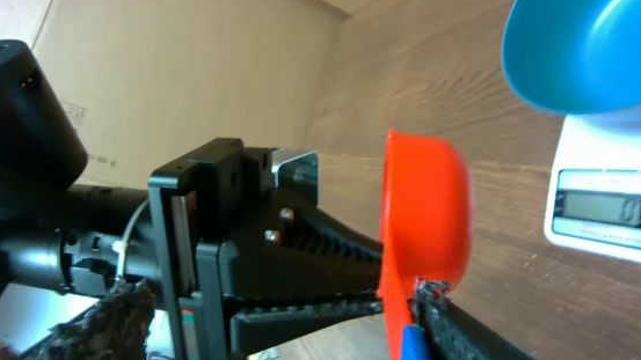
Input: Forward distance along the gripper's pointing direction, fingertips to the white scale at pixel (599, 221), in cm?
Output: 16.7cm
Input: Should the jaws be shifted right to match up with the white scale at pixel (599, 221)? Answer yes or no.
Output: Yes
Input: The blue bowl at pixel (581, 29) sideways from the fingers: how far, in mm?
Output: 240mm right
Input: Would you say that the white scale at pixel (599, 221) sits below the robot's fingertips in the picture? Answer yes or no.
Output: No
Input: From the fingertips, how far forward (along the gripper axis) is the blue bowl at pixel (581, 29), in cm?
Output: 25.2cm
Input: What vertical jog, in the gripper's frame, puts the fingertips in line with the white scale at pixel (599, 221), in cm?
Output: 8.3cm down
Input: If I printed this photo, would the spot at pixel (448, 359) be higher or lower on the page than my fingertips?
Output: Lower
